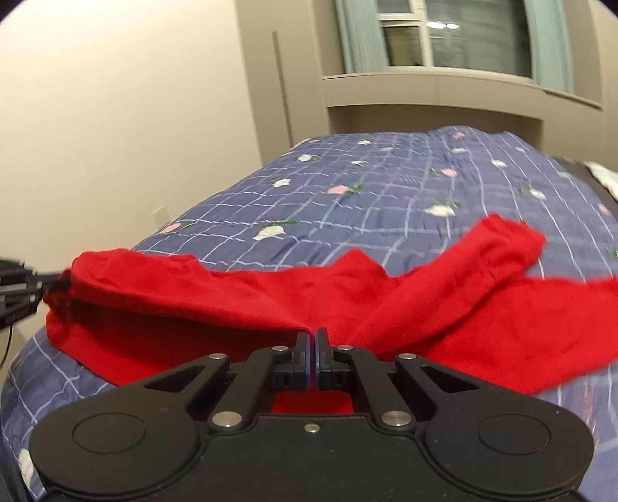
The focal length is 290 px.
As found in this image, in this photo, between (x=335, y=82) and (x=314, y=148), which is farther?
(x=335, y=82)

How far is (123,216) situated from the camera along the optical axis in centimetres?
107.3

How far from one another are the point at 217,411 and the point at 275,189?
24.20 inches

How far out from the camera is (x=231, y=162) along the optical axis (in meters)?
1.67

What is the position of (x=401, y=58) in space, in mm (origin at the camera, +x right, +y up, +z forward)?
(677, 1596, 1722)

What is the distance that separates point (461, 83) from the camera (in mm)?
1211

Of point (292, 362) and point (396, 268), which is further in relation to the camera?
point (396, 268)

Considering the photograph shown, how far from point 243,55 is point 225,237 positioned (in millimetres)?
1772

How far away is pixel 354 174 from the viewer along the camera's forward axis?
66.3 centimetres

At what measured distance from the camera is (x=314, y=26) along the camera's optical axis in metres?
1.30

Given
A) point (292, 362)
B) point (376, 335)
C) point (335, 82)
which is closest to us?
point (292, 362)

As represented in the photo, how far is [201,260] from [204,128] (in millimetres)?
1354

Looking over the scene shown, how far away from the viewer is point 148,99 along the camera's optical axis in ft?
3.43

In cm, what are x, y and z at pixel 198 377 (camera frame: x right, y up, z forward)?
(-3.2, -3.1, 7.2)

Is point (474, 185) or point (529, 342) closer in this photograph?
point (529, 342)

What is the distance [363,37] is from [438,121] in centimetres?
83.3

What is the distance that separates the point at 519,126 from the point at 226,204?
5.748 ft

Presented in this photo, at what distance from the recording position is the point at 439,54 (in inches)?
64.57

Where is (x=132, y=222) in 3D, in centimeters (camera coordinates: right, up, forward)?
(-82.3, 20.0, 111.7)

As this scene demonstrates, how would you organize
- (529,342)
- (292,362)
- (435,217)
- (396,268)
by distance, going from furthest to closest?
(435,217)
(396,268)
(529,342)
(292,362)

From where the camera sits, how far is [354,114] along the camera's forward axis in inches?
69.70

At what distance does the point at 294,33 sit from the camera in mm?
1344

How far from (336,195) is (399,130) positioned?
1450 millimetres
